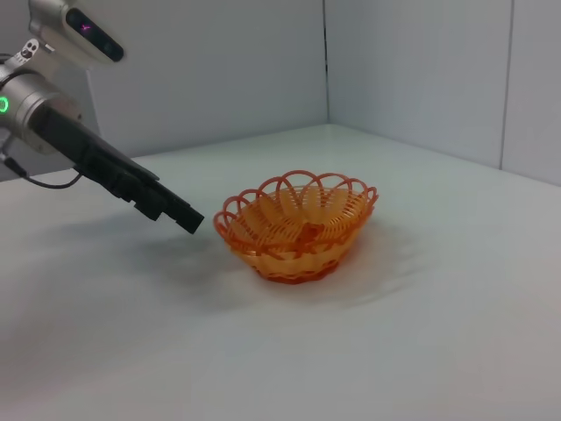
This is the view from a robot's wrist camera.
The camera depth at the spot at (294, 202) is 48.3 cm.
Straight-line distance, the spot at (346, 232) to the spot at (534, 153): 30.7 cm.
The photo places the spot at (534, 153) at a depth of 59.5 cm.
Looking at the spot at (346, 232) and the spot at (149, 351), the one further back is the spot at (346, 232).
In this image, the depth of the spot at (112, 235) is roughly 53.8 cm.
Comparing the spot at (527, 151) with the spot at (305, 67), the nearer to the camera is the spot at (527, 151).
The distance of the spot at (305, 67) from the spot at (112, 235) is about 52.5 cm.
